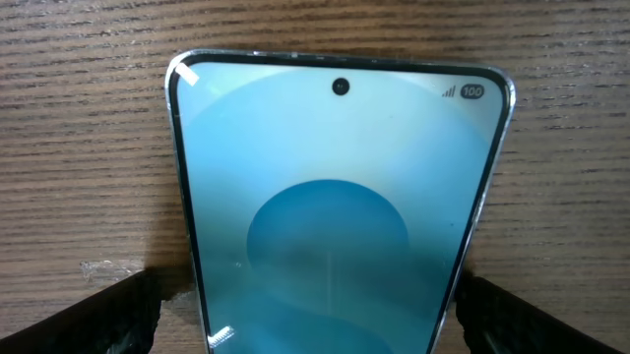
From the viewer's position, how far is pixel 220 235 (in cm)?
8.3

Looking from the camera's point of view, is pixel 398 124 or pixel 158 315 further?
pixel 158 315

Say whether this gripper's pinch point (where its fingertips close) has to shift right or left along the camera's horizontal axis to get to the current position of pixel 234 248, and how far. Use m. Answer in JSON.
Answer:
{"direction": "left", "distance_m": 0.020}

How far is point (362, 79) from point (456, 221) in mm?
44

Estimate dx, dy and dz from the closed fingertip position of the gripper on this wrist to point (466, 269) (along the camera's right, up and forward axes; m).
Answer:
(0.047, 0.005, 0.002)

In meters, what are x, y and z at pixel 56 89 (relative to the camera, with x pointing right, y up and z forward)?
(-0.060, 0.021, 0.073)

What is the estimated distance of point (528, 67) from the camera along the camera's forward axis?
0.073 m

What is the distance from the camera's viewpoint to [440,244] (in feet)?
0.279

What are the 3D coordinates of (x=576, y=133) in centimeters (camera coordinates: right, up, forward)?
(6.6, 1.1, 8.0)

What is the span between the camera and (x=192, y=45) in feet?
0.229

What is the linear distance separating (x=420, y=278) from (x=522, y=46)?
0.207 feet

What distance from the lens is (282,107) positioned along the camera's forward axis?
6.9cm

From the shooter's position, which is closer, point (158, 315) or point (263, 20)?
point (263, 20)

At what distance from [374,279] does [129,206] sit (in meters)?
0.071

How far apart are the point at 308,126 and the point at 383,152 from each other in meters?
0.018

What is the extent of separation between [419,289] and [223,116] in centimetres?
7.1

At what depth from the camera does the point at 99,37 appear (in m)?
0.069

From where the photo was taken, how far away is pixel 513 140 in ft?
0.263

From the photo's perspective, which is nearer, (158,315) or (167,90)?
(167,90)

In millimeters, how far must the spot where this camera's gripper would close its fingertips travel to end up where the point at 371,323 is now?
21

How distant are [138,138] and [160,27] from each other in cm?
2.7

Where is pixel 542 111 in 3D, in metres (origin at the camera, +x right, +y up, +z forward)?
(0.055, 0.016, 0.077)

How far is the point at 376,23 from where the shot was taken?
0.068 m

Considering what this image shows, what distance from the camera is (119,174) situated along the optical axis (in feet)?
0.272
